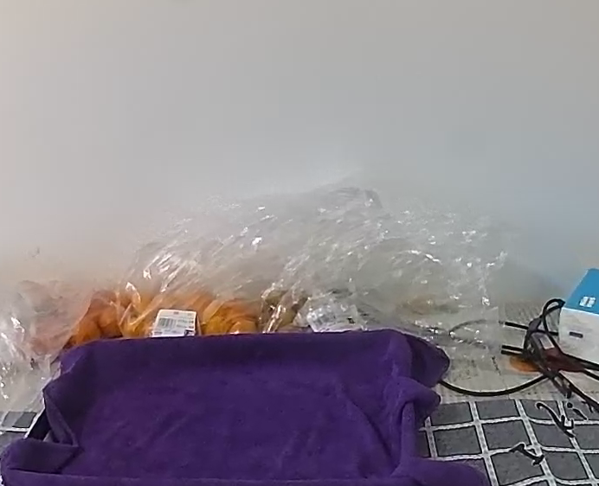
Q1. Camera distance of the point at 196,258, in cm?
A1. 62.5 centimetres

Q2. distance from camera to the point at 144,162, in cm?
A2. 65.0 centimetres

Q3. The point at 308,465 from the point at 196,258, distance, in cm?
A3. 31.2 centimetres

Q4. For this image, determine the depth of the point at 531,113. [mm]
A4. 583 millimetres

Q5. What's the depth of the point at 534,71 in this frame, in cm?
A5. 56.8 centimetres

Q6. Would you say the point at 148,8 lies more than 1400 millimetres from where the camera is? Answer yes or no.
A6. no

